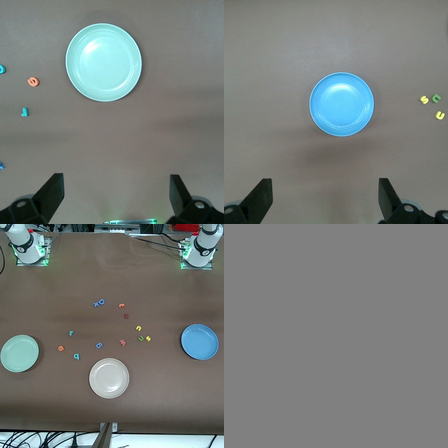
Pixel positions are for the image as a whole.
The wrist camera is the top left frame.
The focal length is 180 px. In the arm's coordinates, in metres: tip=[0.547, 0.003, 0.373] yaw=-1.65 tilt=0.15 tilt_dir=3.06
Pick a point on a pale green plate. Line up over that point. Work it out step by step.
Pale green plate: at (103, 62)
Spot straight below the gripper: (125, 98)
Error right in the picture ≈ -0.055 m
Error up in the picture ≈ 0.103 m
Picture right, in the arm's axes = (cos(yaw), sin(yaw)) = (cos(-1.65), sin(-1.65)) = (-0.079, -0.997)
Picture up, in the arm's axes = (-sin(yaw), cos(yaw)) = (0.997, -0.079)
Move = error right · picture right + error up · picture up = -0.055 · (-0.079, -0.997) + 0.103 · (0.997, -0.079) = (0.107, 0.047) m
Goal = tip + move = (0.547, 0.003) + (0.107, 0.047) = (0.654, 0.050) m
Length of the move = √(0.107² + 0.047²) = 0.117 m
Lined up to begin with (within 0.02 m)? 0.117 ≥ 0.02, so no
